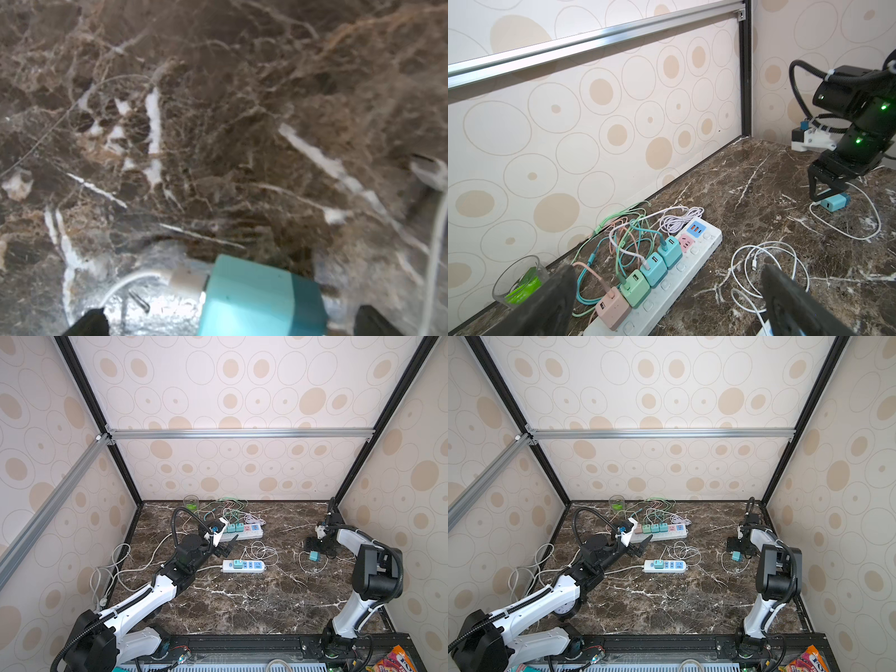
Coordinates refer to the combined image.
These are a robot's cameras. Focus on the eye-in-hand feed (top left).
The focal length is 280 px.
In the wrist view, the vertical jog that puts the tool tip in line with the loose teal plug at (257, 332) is ten millimetres down.
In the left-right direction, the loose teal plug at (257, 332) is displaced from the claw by ten millimetres to the right.
